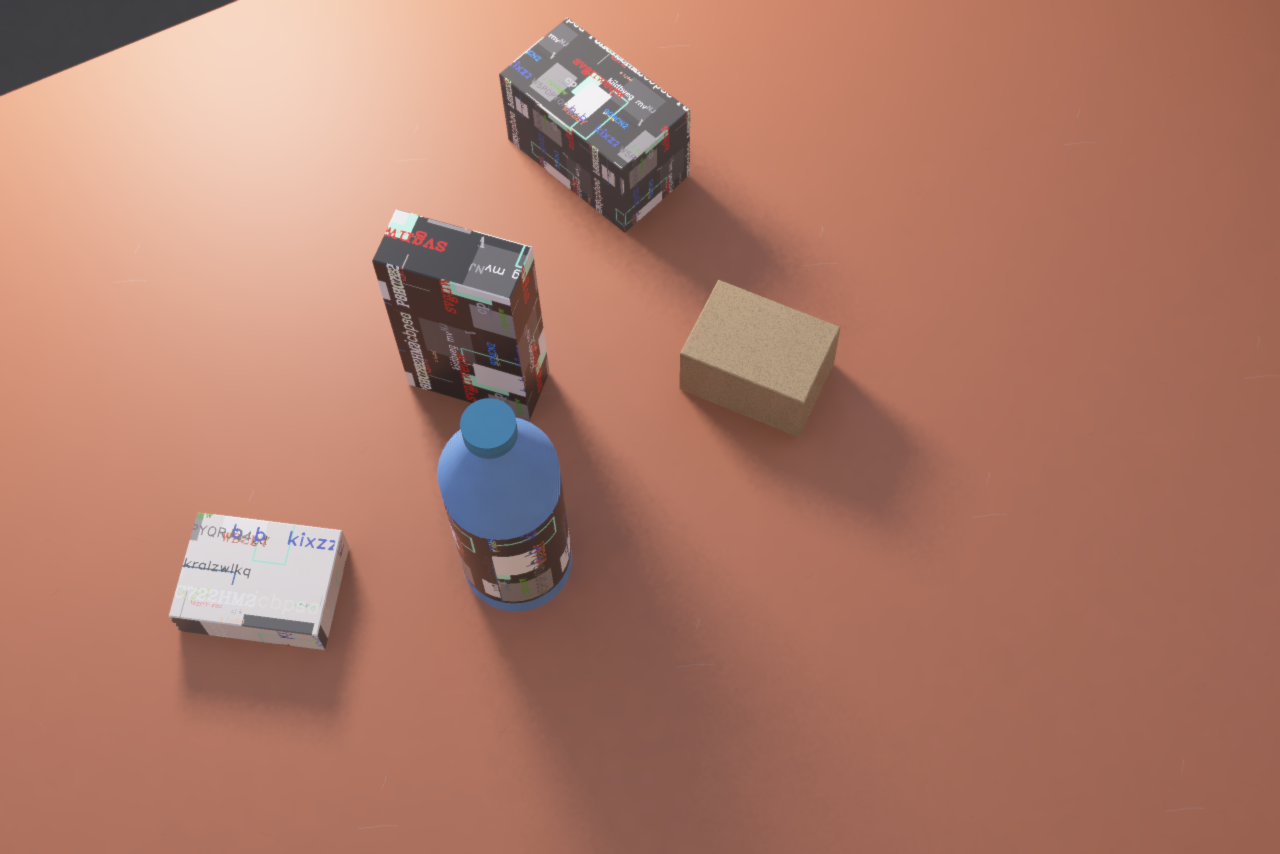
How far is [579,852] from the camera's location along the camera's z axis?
101.9 cm

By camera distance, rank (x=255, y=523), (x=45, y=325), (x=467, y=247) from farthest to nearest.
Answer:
(x=45, y=325)
(x=255, y=523)
(x=467, y=247)

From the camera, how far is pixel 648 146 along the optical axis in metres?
1.15

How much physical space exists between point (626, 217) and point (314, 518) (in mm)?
296

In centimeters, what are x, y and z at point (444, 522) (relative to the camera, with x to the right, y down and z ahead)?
(-12.6, 6.2, 111.4)

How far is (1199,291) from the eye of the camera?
46.45 inches

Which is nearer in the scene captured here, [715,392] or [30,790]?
[30,790]

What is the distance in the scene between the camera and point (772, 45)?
4.197 ft

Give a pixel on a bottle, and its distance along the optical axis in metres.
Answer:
(506,507), 0.956 metres

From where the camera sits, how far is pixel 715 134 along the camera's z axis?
124.5 cm

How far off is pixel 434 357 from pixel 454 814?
0.29 m

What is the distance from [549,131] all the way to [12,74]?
134.5cm

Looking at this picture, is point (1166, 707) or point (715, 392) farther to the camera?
point (715, 392)

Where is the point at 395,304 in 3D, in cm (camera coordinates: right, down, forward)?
(-15.0, -7.5, 105.8)

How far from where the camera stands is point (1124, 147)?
123.3 centimetres

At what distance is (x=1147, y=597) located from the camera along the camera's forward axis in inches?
42.62

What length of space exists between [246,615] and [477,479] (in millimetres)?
208

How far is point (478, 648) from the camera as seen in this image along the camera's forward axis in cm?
107.6
